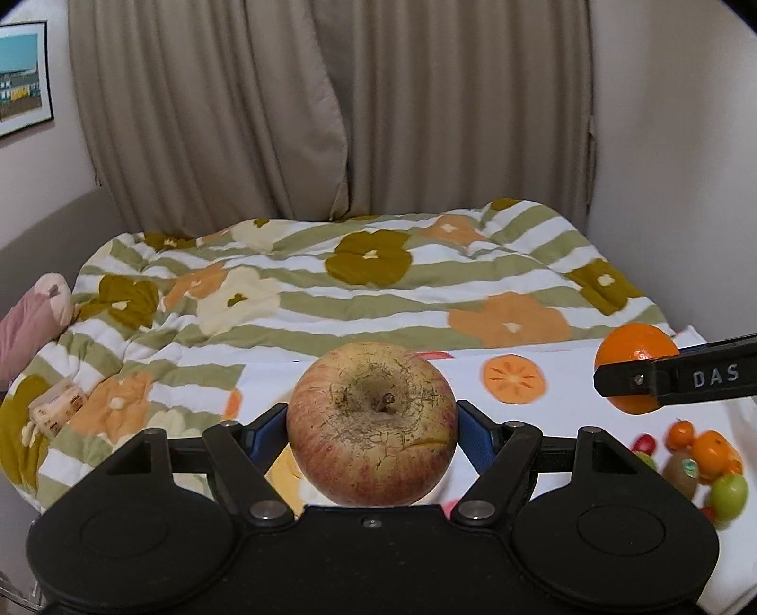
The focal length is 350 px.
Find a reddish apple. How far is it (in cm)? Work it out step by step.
Pixel: (372, 415)
Edge pixels: (286, 423), (456, 423)
Size in pixels = 456 - 286 = 170 px
True size ≈ 6.3 cm
Distance = focal length * true size / size in pixels = 350 * 6.3 / 170 = 13.0 cm
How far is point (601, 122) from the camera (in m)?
1.010
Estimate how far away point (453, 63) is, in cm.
98.7
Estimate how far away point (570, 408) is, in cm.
36.0
